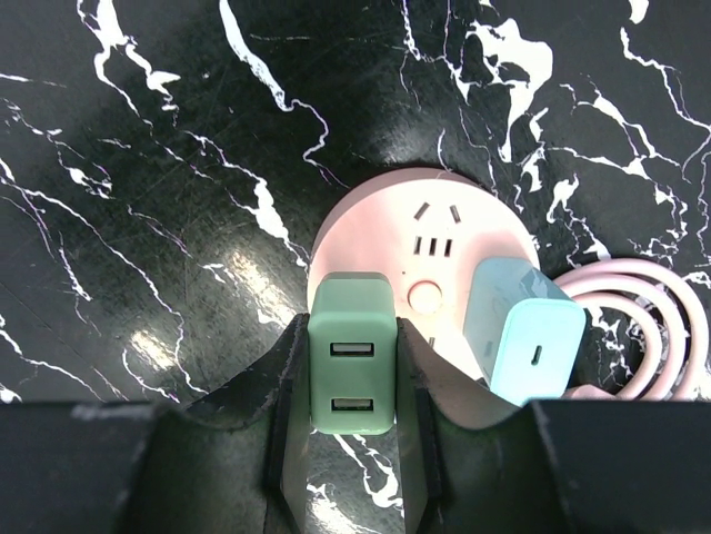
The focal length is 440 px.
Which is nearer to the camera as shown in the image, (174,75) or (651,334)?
(174,75)

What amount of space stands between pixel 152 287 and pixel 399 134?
0.137m

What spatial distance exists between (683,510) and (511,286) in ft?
0.425

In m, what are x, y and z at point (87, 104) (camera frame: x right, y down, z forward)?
(-0.114, -0.070, 0.180)

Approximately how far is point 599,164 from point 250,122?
0.157 meters

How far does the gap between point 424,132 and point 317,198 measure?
0.056 meters

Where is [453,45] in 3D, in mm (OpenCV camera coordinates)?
(39, -93, 178)

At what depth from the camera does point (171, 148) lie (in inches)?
7.39

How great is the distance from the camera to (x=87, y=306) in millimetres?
212

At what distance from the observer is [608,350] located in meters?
0.233

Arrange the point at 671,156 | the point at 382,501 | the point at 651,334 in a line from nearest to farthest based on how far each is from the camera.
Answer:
1. the point at 671,156
2. the point at 651,334
3. the point at 382,501

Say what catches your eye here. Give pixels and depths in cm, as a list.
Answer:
- round power strip [438,240]: 17.8 cm
- usb charger [353,373]: 12.4 cm
- round pink socket hub [368,240]: 17.6 cm

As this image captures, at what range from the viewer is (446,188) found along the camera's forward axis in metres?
0.170

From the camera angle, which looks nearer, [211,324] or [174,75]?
[174,75]

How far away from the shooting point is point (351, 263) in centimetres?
17.9

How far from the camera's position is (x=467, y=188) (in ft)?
0.560

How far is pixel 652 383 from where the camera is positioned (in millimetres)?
238

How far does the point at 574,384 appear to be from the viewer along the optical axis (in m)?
0.239
